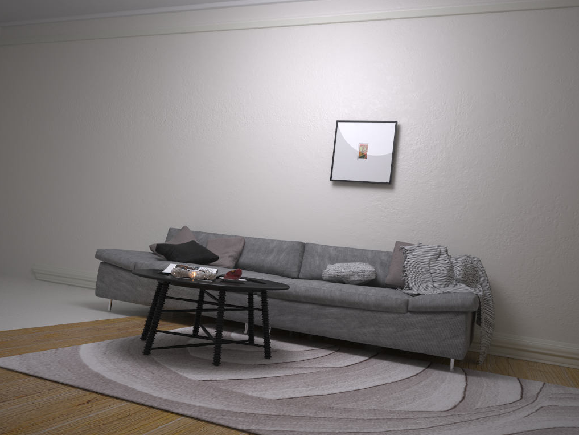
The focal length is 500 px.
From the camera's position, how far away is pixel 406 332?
321 cm

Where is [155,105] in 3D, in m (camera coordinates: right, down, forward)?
(-1.49, -1.24, 5.68)

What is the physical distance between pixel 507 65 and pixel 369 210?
1708 mm

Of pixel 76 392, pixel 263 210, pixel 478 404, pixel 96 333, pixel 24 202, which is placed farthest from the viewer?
pixel 24 202

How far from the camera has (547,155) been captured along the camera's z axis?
13.2 feet

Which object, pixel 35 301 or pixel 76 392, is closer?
pixel 76 392

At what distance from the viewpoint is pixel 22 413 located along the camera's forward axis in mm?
1774

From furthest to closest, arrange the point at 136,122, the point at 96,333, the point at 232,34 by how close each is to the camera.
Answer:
the point at 136,122, the point at 232,34, the point at 96,333

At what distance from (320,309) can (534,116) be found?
7.97ft

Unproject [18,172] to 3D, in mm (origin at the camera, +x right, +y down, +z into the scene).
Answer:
(-3359, -558, 6405)

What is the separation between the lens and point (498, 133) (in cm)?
420

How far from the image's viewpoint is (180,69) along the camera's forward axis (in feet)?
18.3

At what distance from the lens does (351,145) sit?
4.64 metres

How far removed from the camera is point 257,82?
5.19 metres

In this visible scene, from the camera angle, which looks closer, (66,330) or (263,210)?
(66,330)

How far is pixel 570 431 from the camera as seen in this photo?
2.14 metres

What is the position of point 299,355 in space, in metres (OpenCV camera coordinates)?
(0.07, 0.87, 3.17)

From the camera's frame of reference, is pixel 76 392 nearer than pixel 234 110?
Yes

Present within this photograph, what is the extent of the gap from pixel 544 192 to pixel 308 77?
2.41m

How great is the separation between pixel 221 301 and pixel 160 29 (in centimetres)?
408

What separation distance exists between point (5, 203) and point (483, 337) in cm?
579

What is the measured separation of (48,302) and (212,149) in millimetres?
2114

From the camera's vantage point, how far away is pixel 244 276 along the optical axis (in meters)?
3.76
